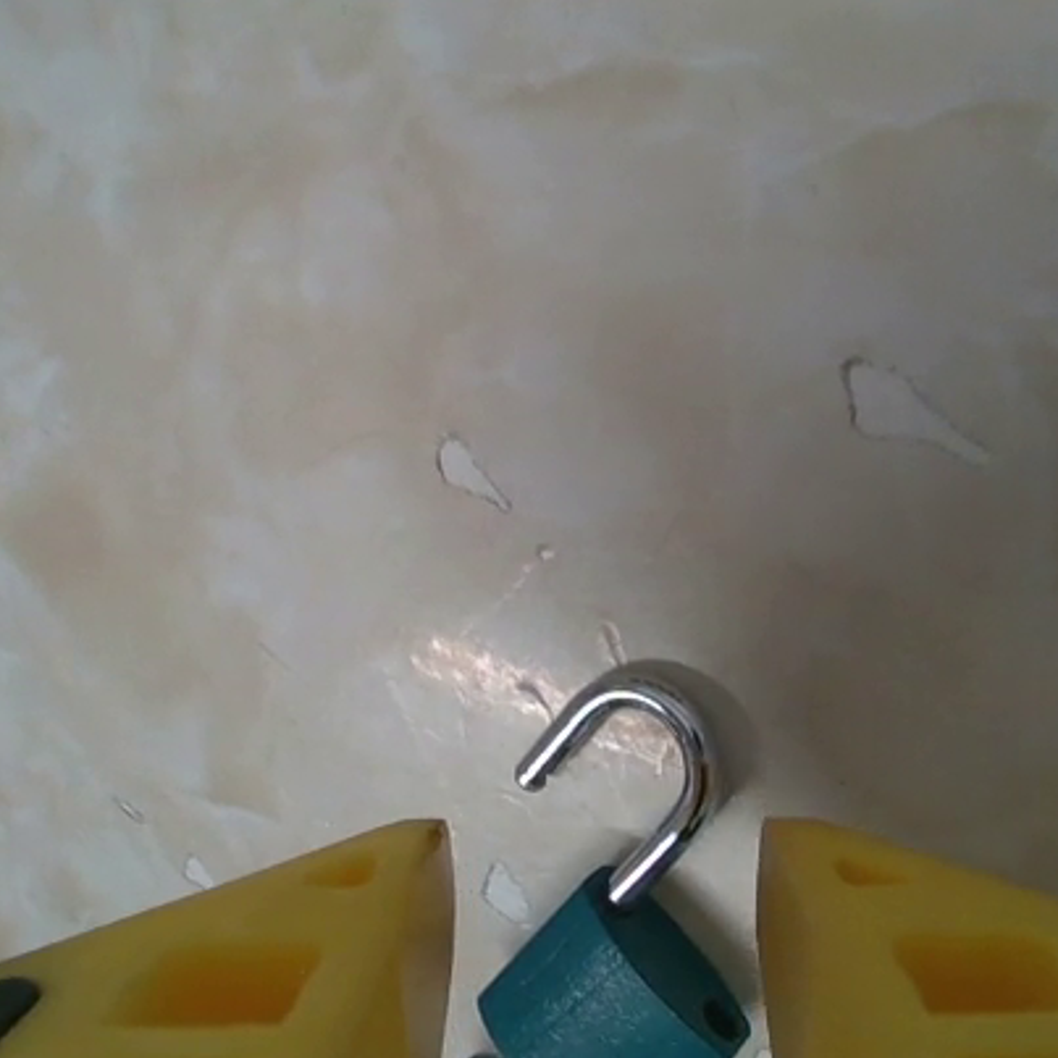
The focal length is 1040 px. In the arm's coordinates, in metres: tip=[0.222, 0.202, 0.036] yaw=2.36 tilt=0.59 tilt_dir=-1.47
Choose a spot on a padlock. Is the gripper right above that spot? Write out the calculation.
Padlock: at (613, 1006)
Where the gripper would land: (706, 778)
Offset right in the picture: about -0.007 m
Offset up in the picture: about -0.024 m
Picture right, in the arm's axes = (cos(yaw), sin(yaw)) = (cos(2.36), sin(2.36)) = (-0.710, 0.704)
Picture up, in the arm's axes = (-sin(yaw), cos(yaw)) = (-0.704, -0.710)
Move = offset right * picture right + offset up * picture up = -0.007 * (-0.710, 0.704) + (-0.024) * (-0.704, -0.710) = (0.022, 0.012) m
New position = tip + move = (0.222, 0.202) + (0.022, 0.012) = (0.244, 0.214) m
Distance to move = sqrt(0.022^2 + 0.012^2) = 0.025 m
Lined up (within 0.02 m)? 0.025 >= 0.02, so no
